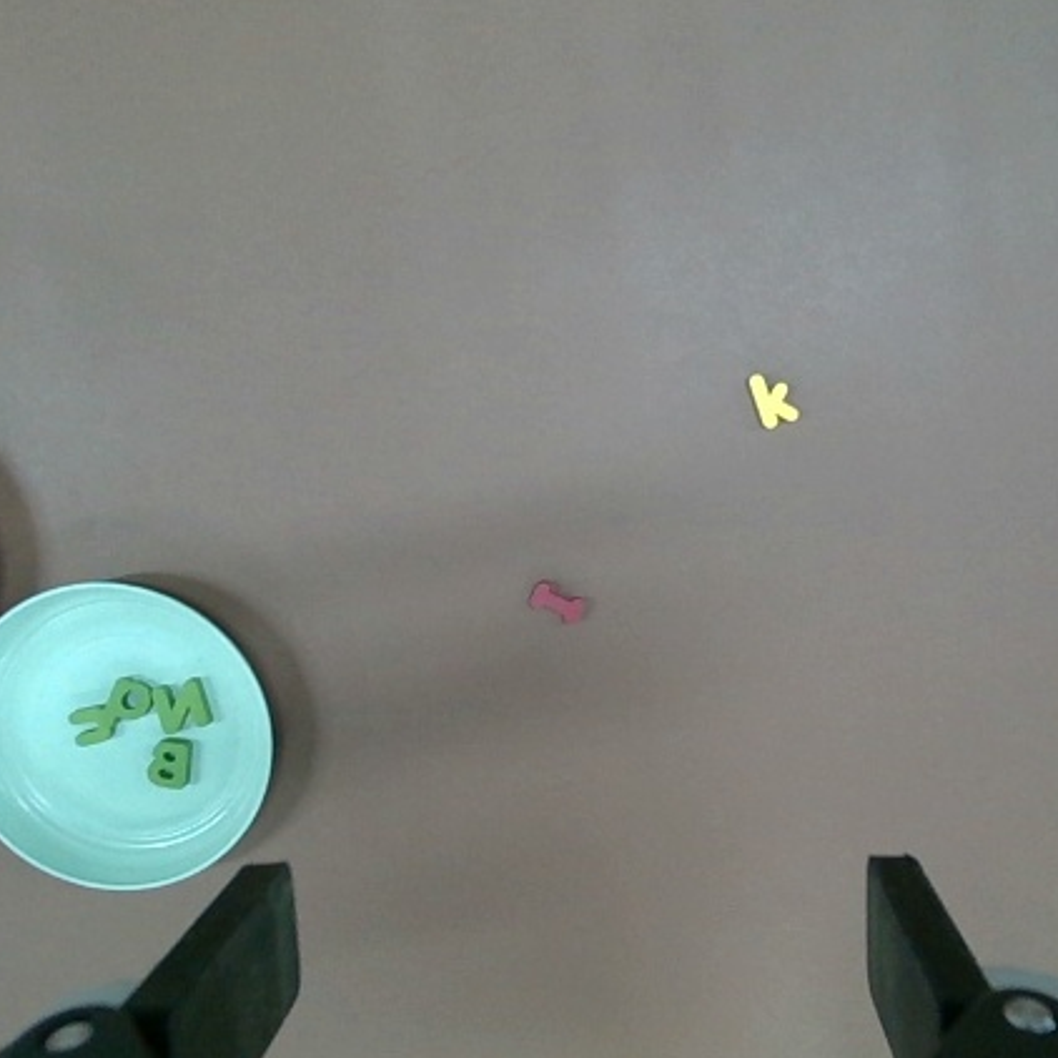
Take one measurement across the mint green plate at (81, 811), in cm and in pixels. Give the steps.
Real size ≈ 19.6 cm
Opposite edges: (5, 843), (218, 630)
Size in the image = sqrt((218 - 5)^2 + (843 - 630)^2) = 301 px
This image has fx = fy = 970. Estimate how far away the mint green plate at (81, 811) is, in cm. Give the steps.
Depth = focal length * real size / size in the image = 970 * 19.6 / 301 = 63.2 cm
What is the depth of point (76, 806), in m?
0.620
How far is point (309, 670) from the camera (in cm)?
61.6
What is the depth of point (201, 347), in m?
0.586
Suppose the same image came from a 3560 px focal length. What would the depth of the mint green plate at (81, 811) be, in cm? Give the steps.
Depth = focal length * real size / size in the image = 3560 * 19.6 / 301 = 231.8 cm
